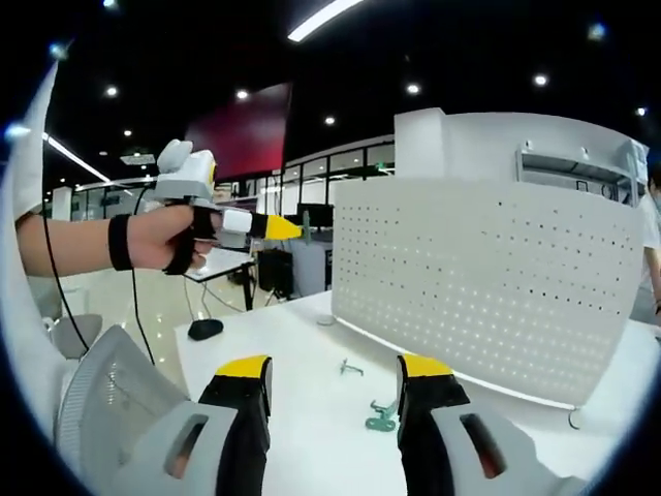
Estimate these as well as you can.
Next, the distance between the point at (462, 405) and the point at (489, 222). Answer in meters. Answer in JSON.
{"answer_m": 0.334}
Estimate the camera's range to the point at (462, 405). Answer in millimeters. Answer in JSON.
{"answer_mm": 52}
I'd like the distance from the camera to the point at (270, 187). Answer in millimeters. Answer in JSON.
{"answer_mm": 5732}
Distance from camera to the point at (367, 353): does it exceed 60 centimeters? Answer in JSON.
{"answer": false}
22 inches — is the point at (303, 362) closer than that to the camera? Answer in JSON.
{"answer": true}
